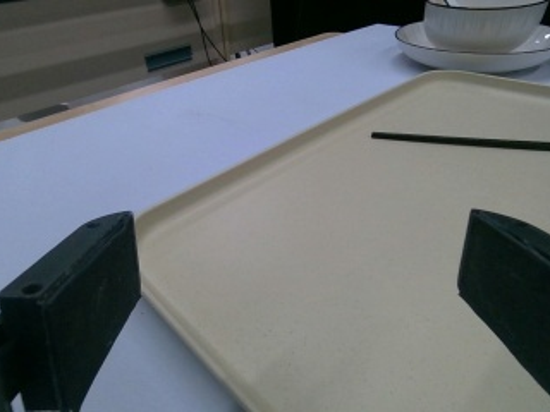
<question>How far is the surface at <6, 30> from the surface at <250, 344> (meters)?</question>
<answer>1.292 meters</answer>
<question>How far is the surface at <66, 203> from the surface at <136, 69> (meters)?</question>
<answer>1.248 meters</answer>
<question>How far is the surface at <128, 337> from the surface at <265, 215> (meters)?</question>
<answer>0.102 meters</answer>
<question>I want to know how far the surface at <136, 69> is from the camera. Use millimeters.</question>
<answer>1336 millimeters</answer>
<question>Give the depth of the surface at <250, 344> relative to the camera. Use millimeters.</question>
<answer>156 millimeters</answer>
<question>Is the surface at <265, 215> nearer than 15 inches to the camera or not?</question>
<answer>yes</answer>
